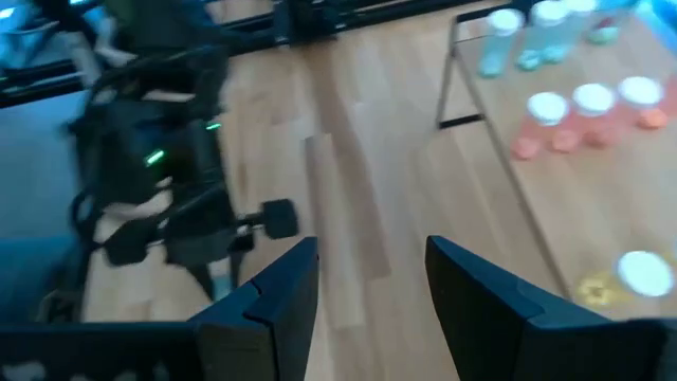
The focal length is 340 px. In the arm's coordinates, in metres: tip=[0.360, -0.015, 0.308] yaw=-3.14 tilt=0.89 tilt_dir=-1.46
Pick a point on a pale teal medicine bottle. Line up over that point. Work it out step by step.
Pale teal medicine bottle: at (546, 33)
Spot straight below the gripper: (392, 348)
Offset right in the image ≈ 0.160 m
Offset up in the image ≈ 0.248 m
Image right, in the arm's axes = (cos(yaw), sin(yaw)) = (cos(-3.14), sin(-3.14)) = (-1.000, -0.002)
Image up, in the arm's axes = (-sin(yaw), cos(yaw)) = (0.002, -1.000)
Move = offset right · image right + offset up · image up = 0.160 · (-1.000, -0.002) + 0.248 · (0.002, -1.000) = (-0.160, -0.248) m
New position = tip + move = (0.360, -0.015) + (-0.160, -0.248) = (0.200, -0.263) m
Distance to move = √((-0.160)² + (-0.248)²) = 0.295 m
Lined up before the move (within 0.02 m)? 0.295 ≥ 0.02, so no
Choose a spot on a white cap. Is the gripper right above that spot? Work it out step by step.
White cap: at (546, 104)
Spot straight below the gripper: (392, 348)
Offset right in the image ≈ 0.127 m
Offset up in the image ≈ 0.148 m
Image right, in the arm's axes = (cos(yaw), sin(yaw)) = (cos(-3.14), sin(-3.14)) = (-1.000, -0.002)
Image up, in the arm's axes = (-sin(yaw), cos(yaw)) = (0.002, -1.000)
Move = offset right · image right + offset up · image up = 0.127 · (-1.000, -0.002) + 0.148 · (0.002, -1.000) = (-0.127, -0.148) m
New position = tip + move = (0.360, -0.015) + (-0.127, -0.148) = (0.233, -0.163) m
Distance to move = √((-0.127)² + (-0.148)²) = 0.195 m
Lined up (within 0.02 m)? 0.195 ≥ 0.02, so no
